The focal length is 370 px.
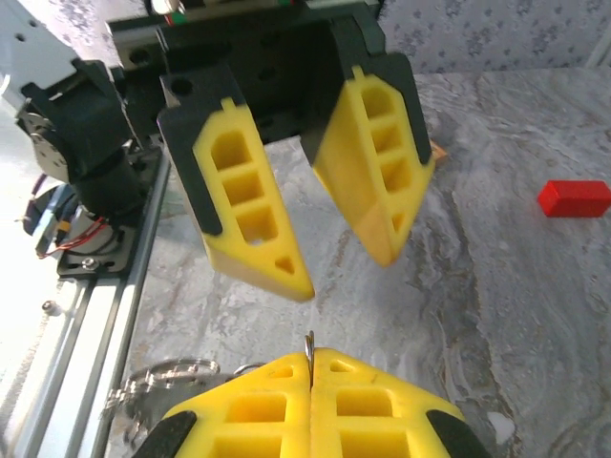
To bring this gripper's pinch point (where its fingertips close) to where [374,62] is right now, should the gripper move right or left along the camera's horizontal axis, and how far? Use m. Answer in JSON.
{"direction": "right", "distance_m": 0.022}

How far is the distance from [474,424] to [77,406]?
305 millimetres

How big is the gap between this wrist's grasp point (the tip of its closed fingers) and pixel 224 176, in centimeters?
5.8

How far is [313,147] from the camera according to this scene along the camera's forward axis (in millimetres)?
163

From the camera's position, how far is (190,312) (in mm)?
339

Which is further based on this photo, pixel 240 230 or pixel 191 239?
pixel 191 239

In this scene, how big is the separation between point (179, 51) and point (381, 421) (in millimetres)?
111

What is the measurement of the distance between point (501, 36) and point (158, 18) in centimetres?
68.0

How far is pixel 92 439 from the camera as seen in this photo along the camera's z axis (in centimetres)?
27.4

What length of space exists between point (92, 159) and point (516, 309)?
0.40 metres

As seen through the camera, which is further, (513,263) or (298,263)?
(513,263)

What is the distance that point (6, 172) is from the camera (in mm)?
467

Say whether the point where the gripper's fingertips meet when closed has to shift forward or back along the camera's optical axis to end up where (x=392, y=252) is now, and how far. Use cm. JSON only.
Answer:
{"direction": "forward", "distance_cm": 3.3}

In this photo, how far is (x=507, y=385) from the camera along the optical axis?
29.4cm

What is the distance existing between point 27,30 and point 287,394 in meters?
0.36

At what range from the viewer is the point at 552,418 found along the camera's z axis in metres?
0.28

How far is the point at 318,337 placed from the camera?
323mm

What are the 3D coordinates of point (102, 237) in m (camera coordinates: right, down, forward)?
(-0.212, 0.008, 0.384)

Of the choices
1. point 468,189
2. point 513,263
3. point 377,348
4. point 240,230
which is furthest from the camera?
point 468,189

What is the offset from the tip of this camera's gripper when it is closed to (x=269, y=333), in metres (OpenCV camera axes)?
(-0.033, 0.055, 0.232)

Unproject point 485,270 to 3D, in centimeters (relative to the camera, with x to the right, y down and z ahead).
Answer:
(17.6, 4.0, 36.5)

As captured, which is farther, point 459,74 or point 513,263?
point 459,74

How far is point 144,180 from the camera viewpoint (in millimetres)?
443

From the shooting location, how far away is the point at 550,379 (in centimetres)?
29.7

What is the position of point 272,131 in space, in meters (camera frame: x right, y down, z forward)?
(-0.015, -0.044, 0.165)

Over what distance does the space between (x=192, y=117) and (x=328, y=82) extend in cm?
5.2

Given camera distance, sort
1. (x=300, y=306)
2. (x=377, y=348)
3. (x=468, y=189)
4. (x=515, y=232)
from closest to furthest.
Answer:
(x=377, y=348) → (x=300, y=306) → (x=515, y=232) → (x=468, y=189)
